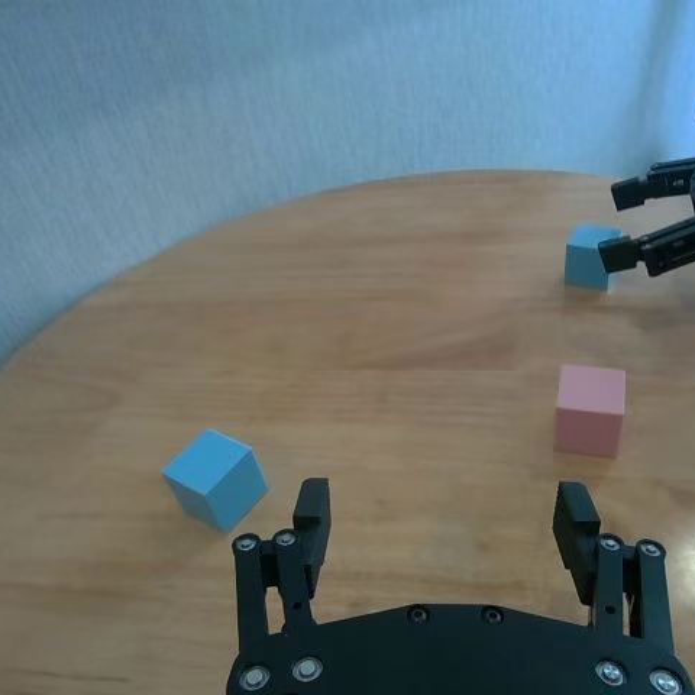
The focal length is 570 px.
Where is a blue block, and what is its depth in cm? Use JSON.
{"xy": [216, 478], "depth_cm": 24.9}
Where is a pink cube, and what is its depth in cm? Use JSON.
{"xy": [592, 391], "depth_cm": 26.4}
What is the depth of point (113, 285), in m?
0.470
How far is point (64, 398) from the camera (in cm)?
35.6
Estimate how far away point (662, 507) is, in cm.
24.6
